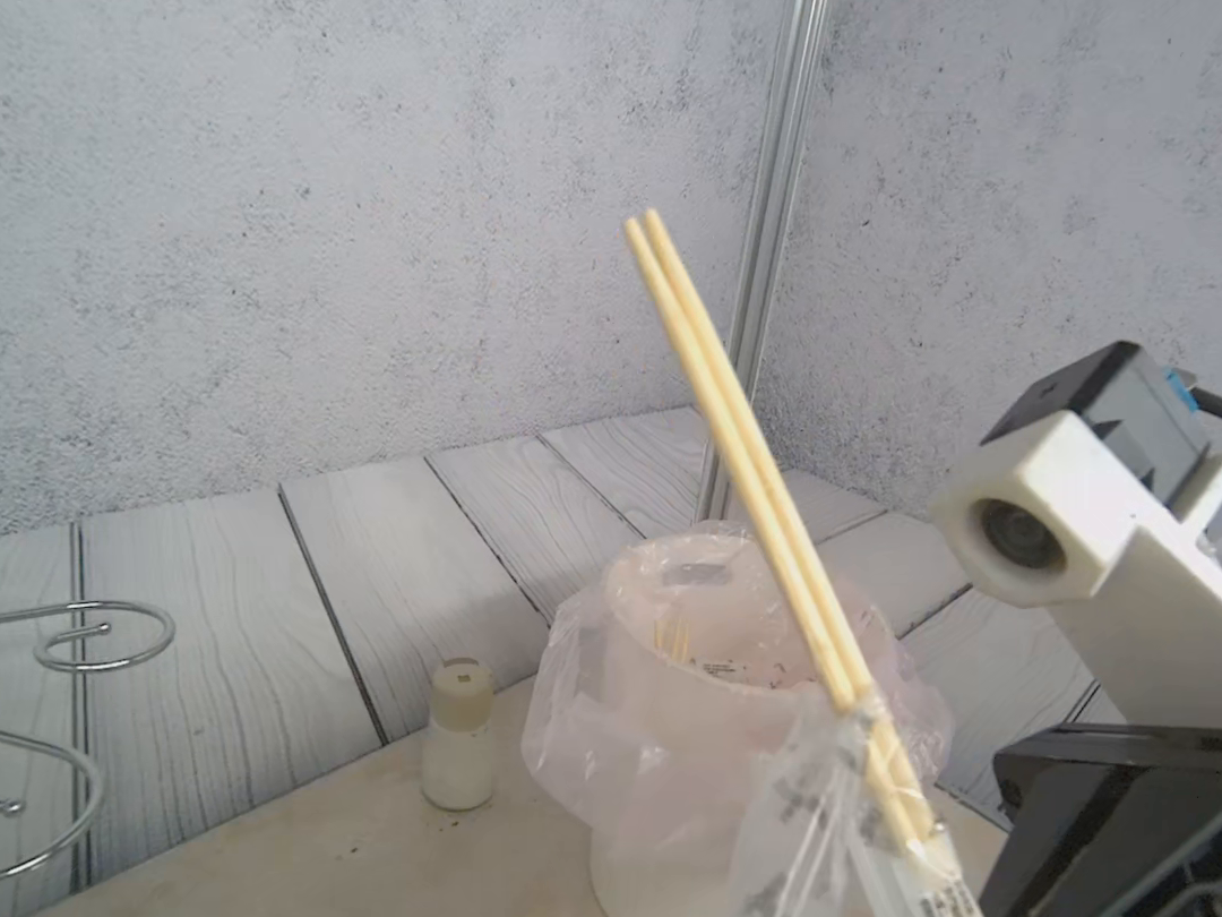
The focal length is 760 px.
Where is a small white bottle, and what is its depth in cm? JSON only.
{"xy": [456, 738], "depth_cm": 60.3}
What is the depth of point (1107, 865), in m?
0.142
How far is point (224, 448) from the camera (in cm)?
50.8
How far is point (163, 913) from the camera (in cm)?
51.3
